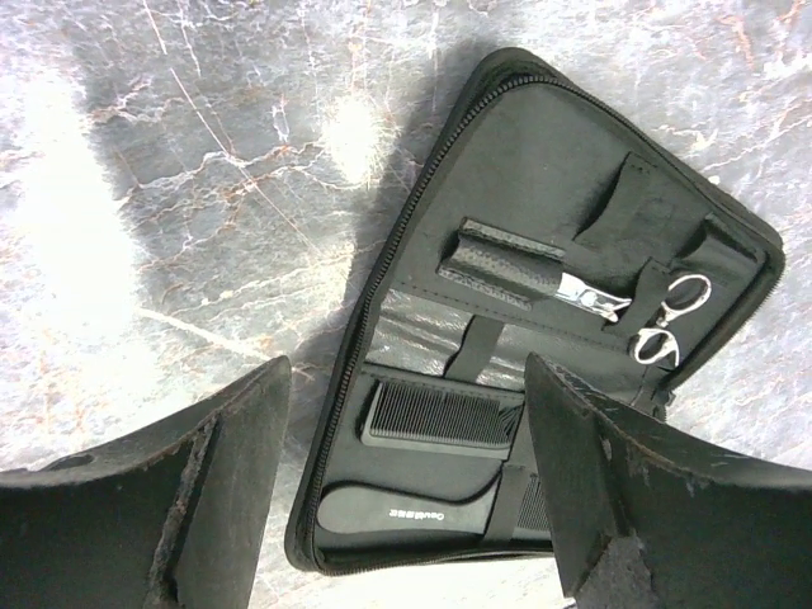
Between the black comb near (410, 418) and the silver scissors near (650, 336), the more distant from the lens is the silver scissors.
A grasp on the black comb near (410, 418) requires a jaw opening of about 2.8 centimetres.
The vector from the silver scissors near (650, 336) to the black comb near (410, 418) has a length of 13.4 centimetres.
